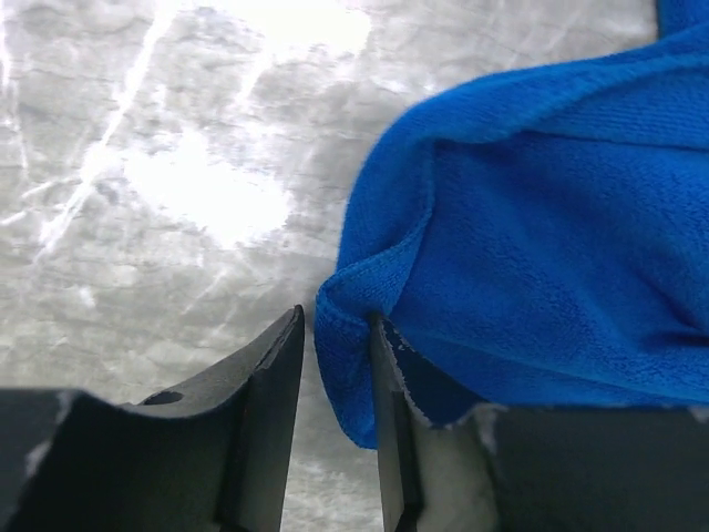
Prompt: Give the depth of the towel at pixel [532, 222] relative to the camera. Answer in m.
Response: 0.14 m

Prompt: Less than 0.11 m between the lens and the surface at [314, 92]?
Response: no

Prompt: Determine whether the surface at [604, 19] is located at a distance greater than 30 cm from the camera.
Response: no

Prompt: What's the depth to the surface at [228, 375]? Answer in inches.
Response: 4 in

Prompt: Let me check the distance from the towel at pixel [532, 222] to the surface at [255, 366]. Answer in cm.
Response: 10 cm

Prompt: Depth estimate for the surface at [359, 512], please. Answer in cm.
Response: 19 cm

